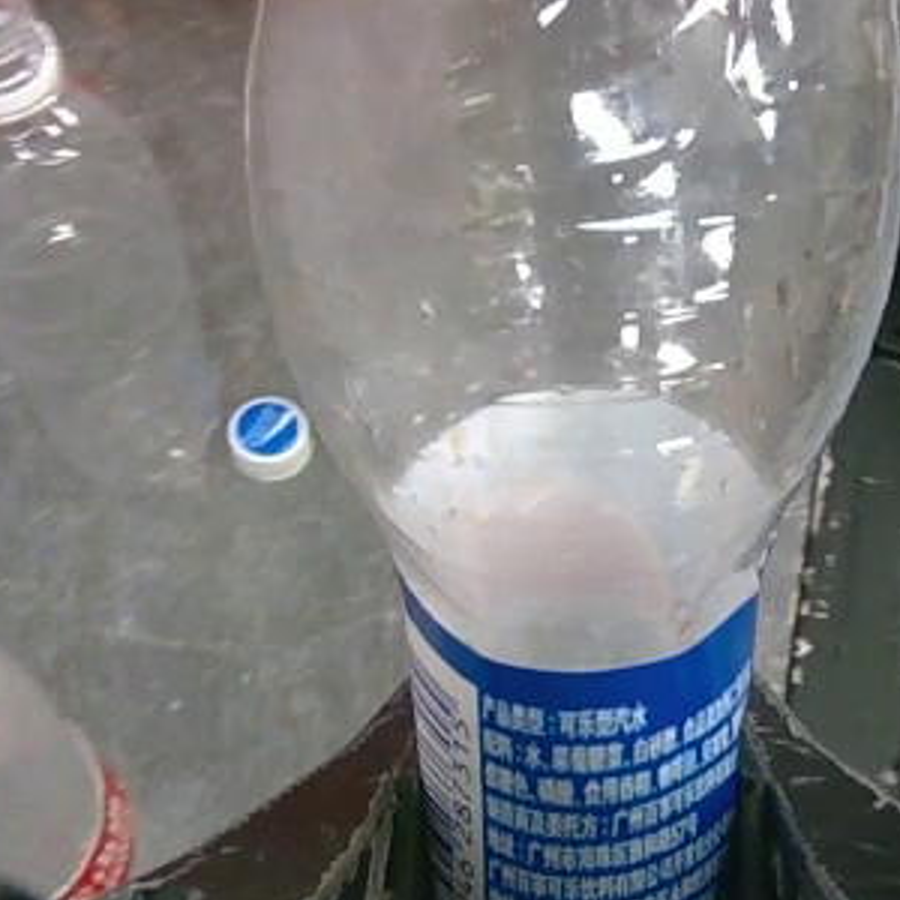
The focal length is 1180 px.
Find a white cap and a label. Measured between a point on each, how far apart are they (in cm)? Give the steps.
White cap: pixel (268, 433), depth ≈ 45.4 cm
Label: pixel (580, 787), depth ≈ 8.9 cm
Gap in the image plane ≈ 13.9 cm
Depth gap = 45.4 − 8.9 = 36.5 cm
Straight-line distance = √(gap in the image plane² + depth gap²) = √(13.9² + 36.5²) = 39.1 cm
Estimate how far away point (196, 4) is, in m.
0.562
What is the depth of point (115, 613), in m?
0.429
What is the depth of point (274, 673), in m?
0.429
